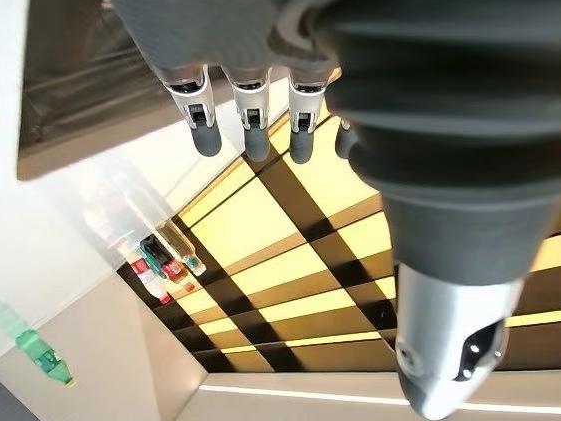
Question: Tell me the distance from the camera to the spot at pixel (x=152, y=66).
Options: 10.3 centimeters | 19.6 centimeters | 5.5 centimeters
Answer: 10.3 centimeters

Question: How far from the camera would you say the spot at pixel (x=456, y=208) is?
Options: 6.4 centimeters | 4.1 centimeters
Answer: 6.4 centimeters

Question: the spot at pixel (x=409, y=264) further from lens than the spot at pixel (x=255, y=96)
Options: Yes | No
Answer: No

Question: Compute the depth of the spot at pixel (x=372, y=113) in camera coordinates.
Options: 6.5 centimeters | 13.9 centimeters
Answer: 6.5 centimeters

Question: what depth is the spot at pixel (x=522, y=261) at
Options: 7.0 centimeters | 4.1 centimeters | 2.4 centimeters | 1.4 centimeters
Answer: 7.0 centimeters

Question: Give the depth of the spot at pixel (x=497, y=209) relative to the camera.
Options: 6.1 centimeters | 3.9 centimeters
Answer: 6.1 centimeters

